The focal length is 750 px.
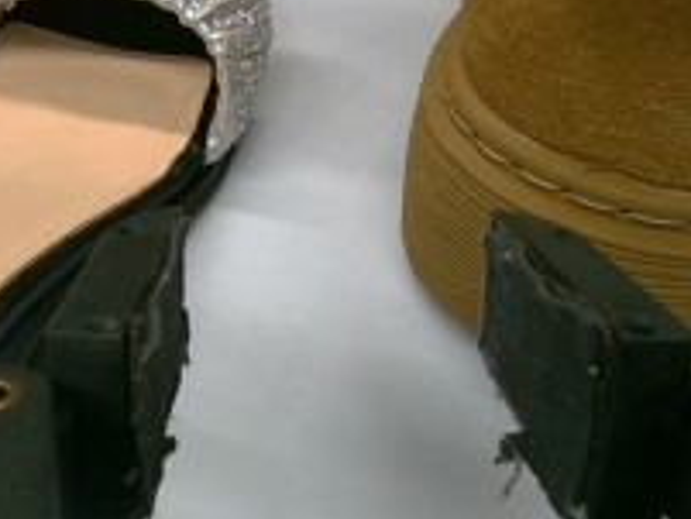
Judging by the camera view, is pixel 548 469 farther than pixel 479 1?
No

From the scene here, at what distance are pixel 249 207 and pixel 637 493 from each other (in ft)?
0.426

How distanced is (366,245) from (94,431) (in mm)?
115

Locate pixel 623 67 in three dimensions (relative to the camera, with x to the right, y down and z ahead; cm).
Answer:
(4.1, -2.9, 11.4)

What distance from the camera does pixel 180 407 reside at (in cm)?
15.8

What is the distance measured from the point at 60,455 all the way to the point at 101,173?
0.388 ft

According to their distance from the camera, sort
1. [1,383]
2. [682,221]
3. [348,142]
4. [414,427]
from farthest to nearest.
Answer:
[348,142] → [414,427] → [682,221] → [1,383]

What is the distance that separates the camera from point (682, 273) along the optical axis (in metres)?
0.129

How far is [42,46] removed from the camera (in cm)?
20.9

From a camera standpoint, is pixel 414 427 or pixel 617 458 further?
pixel 414 427

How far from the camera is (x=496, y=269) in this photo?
0.322 feet

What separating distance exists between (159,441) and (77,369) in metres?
0.016

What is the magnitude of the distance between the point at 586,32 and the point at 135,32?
0.449 feet

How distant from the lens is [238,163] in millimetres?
199

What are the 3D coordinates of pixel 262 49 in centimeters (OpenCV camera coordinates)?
(-2.1, -5.3, 18.5)

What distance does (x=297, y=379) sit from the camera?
161 millimetres

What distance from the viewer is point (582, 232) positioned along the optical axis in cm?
12.8

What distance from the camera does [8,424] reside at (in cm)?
6.2

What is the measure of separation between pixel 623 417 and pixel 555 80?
0.065 meters

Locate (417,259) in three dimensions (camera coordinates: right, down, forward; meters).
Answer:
(0.015, 0.000, 0.164)

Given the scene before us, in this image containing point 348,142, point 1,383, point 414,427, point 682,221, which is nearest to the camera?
point 1,383

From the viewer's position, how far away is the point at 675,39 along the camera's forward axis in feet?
0.356

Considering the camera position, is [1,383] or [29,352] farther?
[29,352]
